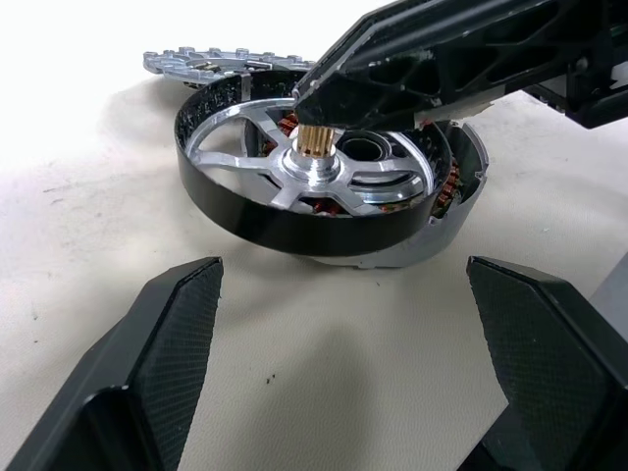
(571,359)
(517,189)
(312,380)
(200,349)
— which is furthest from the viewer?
(517,189)

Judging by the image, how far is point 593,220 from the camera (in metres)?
0.167

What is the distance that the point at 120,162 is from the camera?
16.2 cm

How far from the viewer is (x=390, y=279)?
134 mm

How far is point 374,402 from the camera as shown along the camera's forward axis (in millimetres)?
105

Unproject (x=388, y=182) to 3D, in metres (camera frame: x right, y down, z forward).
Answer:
(0.026, -0.019, 0.134)

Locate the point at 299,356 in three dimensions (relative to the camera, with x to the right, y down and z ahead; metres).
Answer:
(-0.004, 0.034, 0.112)

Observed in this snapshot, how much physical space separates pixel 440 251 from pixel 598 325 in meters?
0.078

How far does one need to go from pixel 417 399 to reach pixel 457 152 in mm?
99

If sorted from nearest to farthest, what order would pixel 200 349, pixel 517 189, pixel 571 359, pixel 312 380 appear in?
pixel 571 359, pixel 200 349, pixel 312 380, pixel 517 189

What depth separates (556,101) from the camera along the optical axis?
97 mm

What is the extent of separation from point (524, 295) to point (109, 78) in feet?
0.728

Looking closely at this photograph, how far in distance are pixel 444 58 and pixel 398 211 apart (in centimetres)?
3.9

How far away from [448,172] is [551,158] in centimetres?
10.6

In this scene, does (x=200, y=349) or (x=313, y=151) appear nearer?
(x=200, y=349)

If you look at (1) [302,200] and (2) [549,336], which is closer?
(2) [549,336]

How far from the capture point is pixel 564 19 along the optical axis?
7.7 cm

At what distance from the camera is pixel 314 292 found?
0.127 metres

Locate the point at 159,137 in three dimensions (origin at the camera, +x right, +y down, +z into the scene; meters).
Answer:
(-0.070, -0.046, 0.177)

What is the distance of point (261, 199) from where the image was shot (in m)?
0.121

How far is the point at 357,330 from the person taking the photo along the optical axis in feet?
0.392

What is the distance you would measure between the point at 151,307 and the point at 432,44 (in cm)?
7.5
